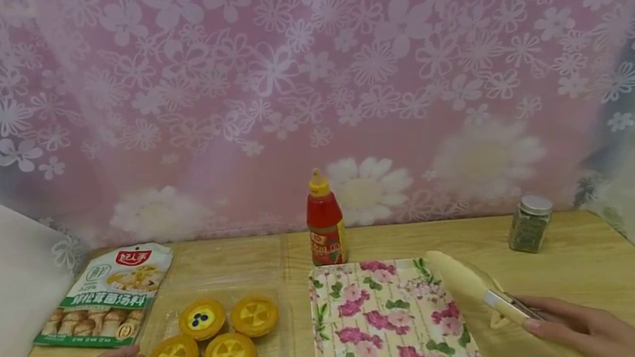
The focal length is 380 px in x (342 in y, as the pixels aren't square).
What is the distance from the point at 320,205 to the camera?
1.995ft

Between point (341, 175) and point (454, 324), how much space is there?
30.5 centimetres

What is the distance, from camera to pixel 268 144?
61.6 centimetres

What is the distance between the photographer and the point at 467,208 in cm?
76.8

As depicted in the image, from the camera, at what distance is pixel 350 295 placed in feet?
2.072

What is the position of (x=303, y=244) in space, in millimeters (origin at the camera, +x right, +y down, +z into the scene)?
(-29, 143, 748)

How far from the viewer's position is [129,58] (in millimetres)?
486

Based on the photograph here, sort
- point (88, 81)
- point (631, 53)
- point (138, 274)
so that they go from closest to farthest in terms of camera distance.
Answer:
point (88, 81)
point (631, 53)
point (138, 274)

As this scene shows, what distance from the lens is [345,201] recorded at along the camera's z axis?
73.7 cm

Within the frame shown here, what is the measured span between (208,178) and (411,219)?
405 mm

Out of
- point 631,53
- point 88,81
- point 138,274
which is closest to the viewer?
point 88,81

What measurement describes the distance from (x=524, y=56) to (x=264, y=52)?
375mm

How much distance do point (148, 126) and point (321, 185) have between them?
287 mm

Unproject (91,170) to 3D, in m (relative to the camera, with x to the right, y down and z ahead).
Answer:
(-0.393, -0.016, 0.620)

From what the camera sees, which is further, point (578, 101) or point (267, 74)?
point (578, 101)

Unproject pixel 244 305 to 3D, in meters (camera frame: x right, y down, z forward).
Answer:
(-0.114, 0.221, 0.589)

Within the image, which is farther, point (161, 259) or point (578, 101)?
point (161, 259)

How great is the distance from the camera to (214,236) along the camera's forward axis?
2.563ft

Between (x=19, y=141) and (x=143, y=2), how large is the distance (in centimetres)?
31.0

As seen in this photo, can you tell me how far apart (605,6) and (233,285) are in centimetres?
69.7

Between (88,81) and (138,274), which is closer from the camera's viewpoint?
(88,81)

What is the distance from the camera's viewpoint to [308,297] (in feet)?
2.071

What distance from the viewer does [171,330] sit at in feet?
1.933
